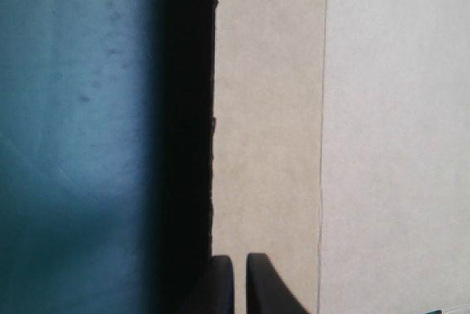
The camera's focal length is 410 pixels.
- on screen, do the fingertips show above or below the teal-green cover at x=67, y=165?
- Below.
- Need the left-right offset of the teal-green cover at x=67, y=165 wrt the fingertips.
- Left: 7.1 cm.
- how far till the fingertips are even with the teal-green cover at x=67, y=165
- ~6.1 cm.
